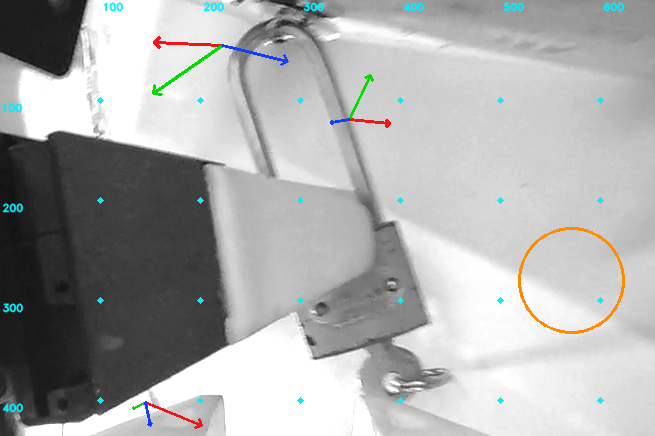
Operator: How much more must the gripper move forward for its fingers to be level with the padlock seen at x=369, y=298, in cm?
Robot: 2.7 centimeters.
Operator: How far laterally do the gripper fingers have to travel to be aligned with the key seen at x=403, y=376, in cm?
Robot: Right: 3.0 centimeters.
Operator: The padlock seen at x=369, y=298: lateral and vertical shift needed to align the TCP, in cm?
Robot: Right: 1.8 centimeters and up: 0.9 centimeters.
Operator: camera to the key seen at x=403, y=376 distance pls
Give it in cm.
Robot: 13.0 centimeters.
